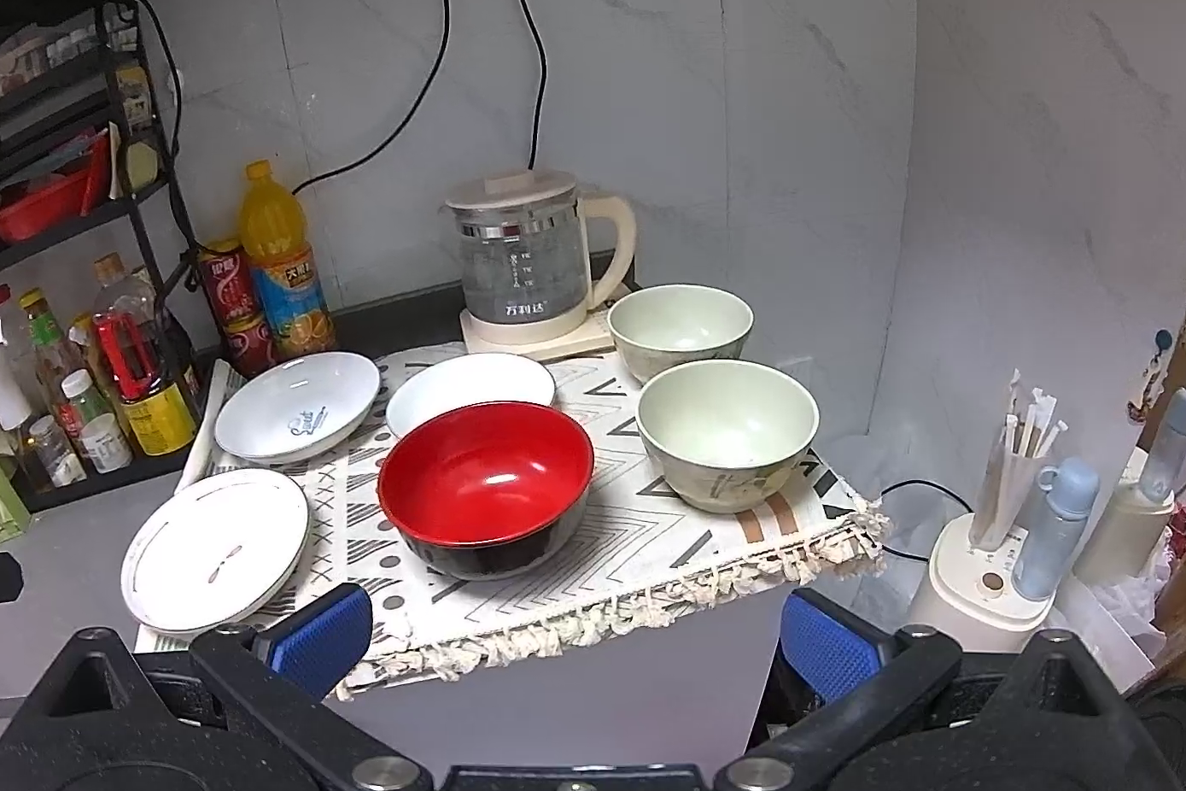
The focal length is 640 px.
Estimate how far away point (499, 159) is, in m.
0.77
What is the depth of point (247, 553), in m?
0.51
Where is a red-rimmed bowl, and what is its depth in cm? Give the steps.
Position in the image: (482, 492)
Edge pixels: (378, 496), (588, 485)
Apparent size = sqrt((588 - 378)^2 + (496 - 485)^2) = 210 px
True size: about 15.8 cm
Distance from the camera = focal length * true size / apparent size = 640 * 15.8 / 210 = 48.2 cm
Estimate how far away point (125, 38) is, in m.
0.46
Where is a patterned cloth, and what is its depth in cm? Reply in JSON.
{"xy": [644, 558], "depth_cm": 48.6}
